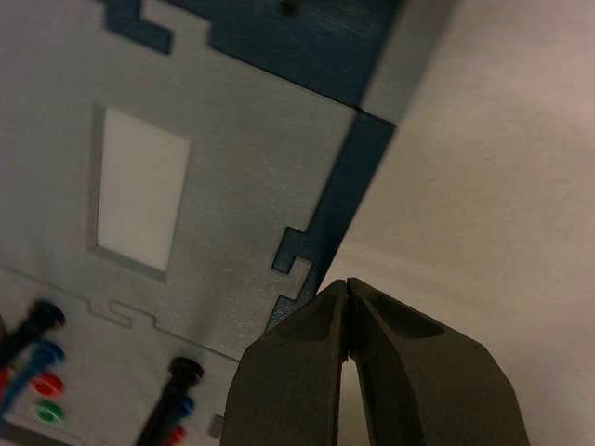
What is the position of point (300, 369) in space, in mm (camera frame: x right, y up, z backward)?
(1, -28, -76)

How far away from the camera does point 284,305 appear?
0.152 meters

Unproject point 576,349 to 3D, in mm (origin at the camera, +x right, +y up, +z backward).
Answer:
(146, -67, -196)

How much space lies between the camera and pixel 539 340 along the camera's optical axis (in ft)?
0.653

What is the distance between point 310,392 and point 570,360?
19.8 centimetres

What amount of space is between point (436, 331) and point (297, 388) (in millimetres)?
36

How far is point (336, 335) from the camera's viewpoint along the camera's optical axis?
92 mm

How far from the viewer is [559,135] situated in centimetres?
14.9

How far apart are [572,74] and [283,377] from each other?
148mm

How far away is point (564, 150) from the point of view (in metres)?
0.151

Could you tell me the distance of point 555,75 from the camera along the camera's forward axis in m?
0.139

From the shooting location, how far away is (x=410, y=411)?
0.229ft

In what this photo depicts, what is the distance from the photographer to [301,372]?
7.5 cm

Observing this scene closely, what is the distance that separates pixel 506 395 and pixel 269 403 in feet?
0.140

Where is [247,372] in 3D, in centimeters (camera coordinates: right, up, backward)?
(-0.9, -2.8, -7.5)

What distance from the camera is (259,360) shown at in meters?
0.079
